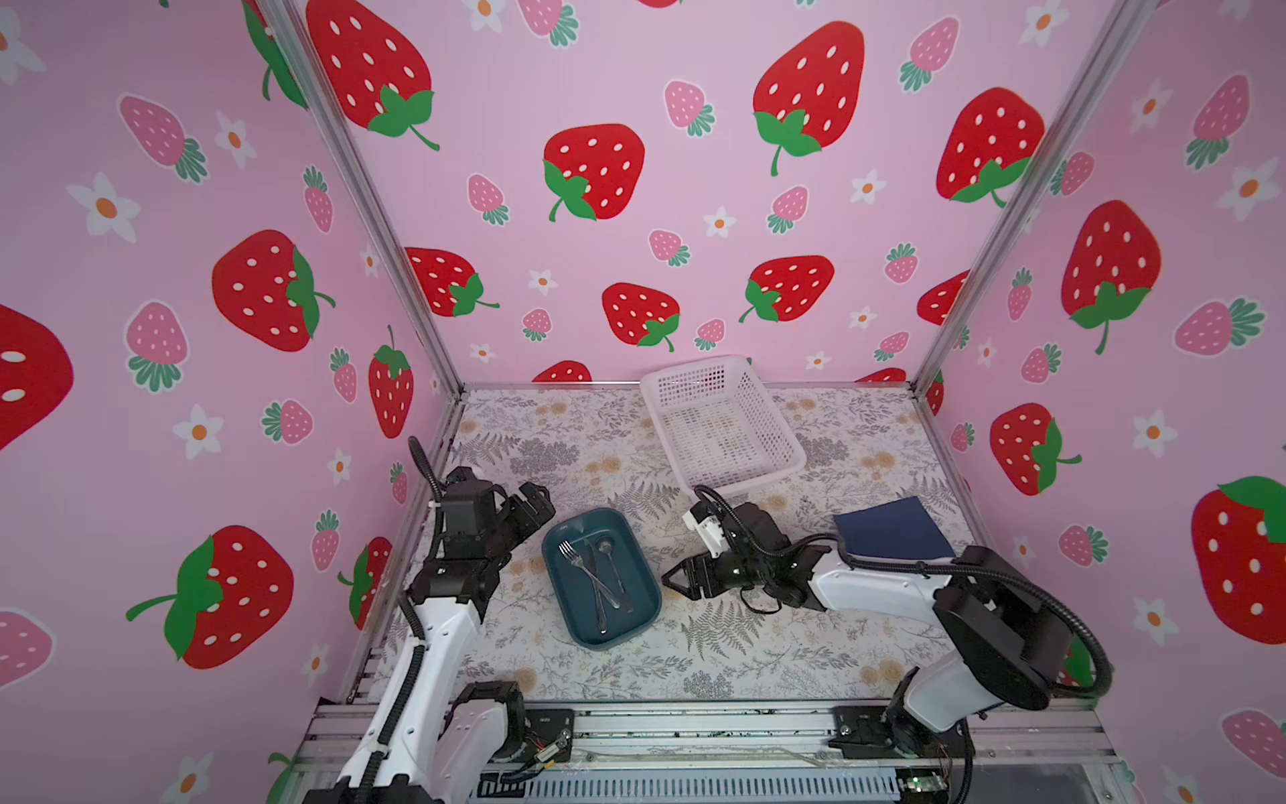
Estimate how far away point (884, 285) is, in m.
1.069
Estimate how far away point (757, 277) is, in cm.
105.5
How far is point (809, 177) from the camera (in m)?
0.895
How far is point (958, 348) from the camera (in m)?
1.136
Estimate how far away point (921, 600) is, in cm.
50.3
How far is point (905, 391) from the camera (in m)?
1.256
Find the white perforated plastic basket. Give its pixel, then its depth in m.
(721, 433), 1.138 m
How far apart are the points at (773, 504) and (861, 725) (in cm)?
41.0
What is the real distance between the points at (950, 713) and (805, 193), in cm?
85.8
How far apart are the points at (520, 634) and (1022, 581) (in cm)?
74.3
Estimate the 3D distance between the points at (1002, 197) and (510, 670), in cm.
123.4
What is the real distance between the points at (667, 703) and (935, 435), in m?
0.895
